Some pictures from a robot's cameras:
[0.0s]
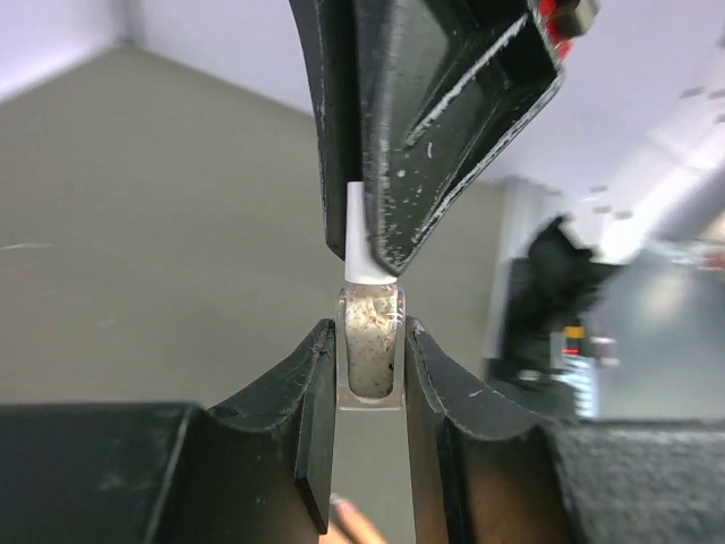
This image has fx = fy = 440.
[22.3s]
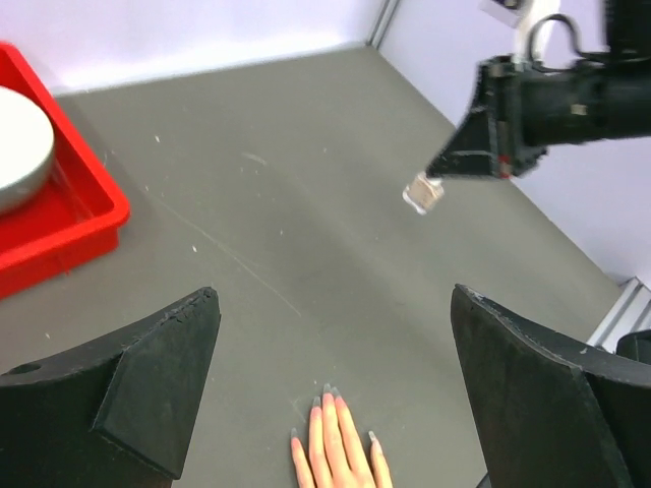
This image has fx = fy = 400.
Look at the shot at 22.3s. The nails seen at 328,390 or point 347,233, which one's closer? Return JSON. {"answer": "nails seen at 328,390"}
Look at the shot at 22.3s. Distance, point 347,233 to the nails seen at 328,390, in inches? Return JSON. {"answer_in": 8.7}
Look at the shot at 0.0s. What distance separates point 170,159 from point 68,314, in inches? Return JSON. {"answer_in": 10.3}
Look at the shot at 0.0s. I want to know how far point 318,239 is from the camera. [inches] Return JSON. {"answer_in": 22.2}
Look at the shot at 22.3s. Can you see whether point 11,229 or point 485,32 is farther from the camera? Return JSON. {"answer": "point 485,32"}
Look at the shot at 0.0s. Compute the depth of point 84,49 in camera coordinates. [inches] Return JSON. {"answer_in": 28.0}
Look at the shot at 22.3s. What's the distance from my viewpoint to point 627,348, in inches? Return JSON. {"answer_in": 18.0}
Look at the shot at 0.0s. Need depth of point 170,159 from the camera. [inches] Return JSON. {"answer_in": 23.4}
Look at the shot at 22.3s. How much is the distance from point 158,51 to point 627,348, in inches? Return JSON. {"answer_in": 30.0}
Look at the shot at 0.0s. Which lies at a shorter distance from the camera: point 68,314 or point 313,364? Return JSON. {"answer": "point 313,364"}
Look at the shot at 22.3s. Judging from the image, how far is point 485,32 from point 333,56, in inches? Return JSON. {"answer_in": 11.6}
